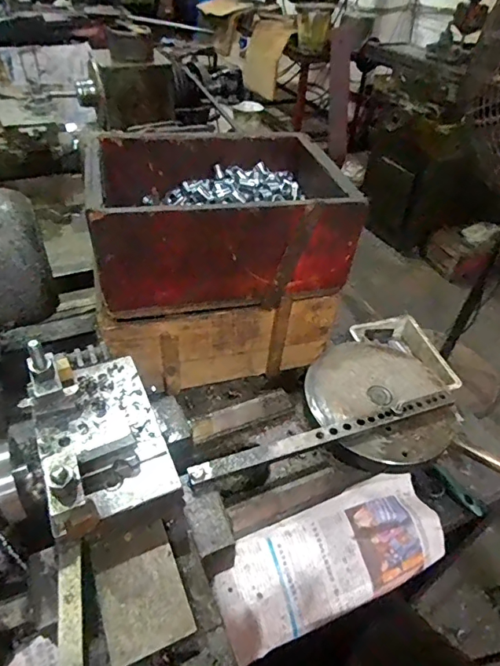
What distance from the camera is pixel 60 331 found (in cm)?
85.1

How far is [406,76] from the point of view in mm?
2201

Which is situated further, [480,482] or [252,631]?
[480,482]

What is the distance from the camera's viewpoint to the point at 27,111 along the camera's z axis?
1076 millimetres

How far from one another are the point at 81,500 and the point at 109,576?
0.08 m

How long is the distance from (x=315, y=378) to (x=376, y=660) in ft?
1.09

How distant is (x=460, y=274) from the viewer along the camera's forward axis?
2.23 meters

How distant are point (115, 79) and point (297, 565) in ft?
3.70

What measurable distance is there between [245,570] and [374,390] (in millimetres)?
267

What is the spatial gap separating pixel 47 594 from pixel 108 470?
116 millimetres

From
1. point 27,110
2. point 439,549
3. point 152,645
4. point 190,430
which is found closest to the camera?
point 152,645

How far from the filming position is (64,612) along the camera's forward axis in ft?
1.18

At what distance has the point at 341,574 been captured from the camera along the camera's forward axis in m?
0.55

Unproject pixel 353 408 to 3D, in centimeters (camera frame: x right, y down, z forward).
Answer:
(12.8, 9.4, 56.6)

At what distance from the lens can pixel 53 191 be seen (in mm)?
1500

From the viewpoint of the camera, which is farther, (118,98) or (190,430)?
(118,98)

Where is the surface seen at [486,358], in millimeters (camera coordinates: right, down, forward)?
(986, 107, 1904)

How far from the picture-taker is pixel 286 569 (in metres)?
0.54

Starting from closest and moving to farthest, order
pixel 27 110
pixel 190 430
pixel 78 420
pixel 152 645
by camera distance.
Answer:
pixel 152 645 → pixel 78 420 → pixel 190 430 → pixel 27 110

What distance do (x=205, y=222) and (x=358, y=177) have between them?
2.47m

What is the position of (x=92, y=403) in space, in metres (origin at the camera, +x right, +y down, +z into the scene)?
(-0.165, 0.074, 0.477)

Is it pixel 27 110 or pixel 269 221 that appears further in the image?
pixel 27 110

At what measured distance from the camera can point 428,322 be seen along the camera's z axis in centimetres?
220.0
